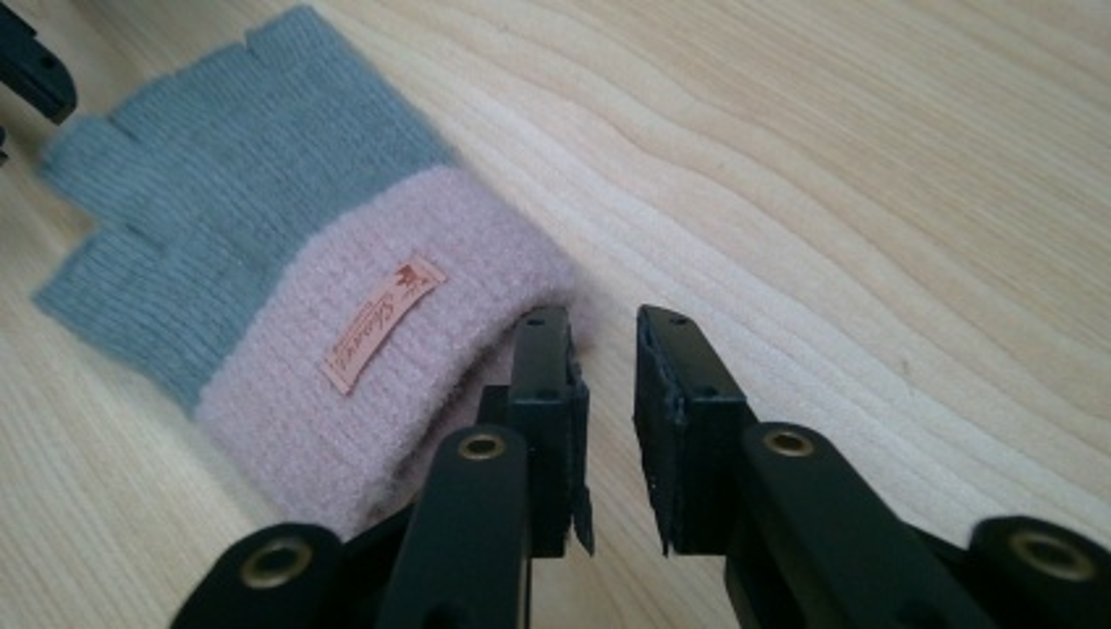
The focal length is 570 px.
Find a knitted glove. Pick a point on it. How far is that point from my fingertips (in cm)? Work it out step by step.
Where the fingertips would meet: pixel (599, 347), depth ≈ 11.2 cm
Knitted glove: pixel (276, 190), depth ≈ 16.5 cm
Forward = object depth − fingertip depth = 16.5 − 11.2 = 5.3 cm
Right of the fingertips ≈ -9.0 cm
Down from the fingertips ≈ -4.3 cm
Straight-line distance = √(forward² + right² + down²) = √(5.3² + (-9.0)² + (-4.3)²) = 11.3 cm
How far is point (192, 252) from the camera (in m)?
0.157
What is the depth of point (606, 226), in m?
0.167
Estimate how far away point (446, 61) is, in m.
0.193
